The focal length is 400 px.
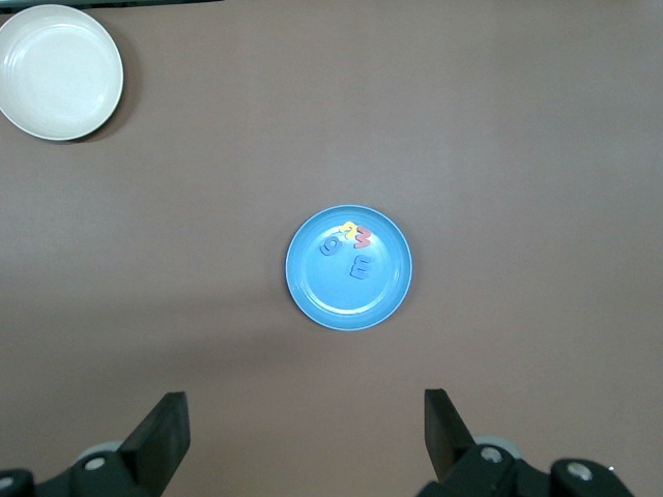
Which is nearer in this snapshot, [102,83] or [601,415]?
[102,83]

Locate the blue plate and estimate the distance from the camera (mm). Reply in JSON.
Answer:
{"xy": [321, 300], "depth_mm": 643}

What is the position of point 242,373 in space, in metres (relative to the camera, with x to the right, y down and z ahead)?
(-0.148, 0.201, 0.651)

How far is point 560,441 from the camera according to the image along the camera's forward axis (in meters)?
0.675

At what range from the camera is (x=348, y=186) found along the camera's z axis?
64.3 centimetres

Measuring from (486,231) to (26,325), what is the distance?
2.481ft

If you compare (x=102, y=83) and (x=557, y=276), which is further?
(x=557, y=276)

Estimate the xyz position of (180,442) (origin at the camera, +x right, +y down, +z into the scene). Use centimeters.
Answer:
(-5.4, 6.8, 14.1)

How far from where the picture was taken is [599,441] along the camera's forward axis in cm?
67.8

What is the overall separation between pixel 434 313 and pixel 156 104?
555mm

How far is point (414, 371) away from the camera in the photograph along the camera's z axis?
26.01 inches

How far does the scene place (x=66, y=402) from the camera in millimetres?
643

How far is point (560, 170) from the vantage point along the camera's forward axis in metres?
0.652

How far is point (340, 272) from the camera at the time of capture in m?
0.643

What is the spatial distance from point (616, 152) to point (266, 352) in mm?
661

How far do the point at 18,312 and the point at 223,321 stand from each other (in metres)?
0.326

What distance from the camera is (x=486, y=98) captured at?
0.642m
